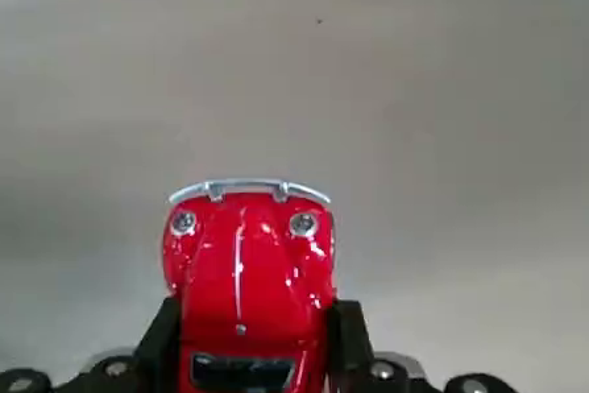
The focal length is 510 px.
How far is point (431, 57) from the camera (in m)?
0.228
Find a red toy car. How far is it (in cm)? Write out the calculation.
Location: (247, 241)
Endpoints: (182, 323), (325, 322)
Size in pixels = √((325 - 182)² + (323 - 322)²) = 143 px
Real size ≈ 3.6 cm
Distance = focal length · real size / size in pixels = 510 · 3.6 / 143 = 12.8 cm
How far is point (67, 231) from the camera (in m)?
0.292
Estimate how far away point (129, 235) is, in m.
0.291
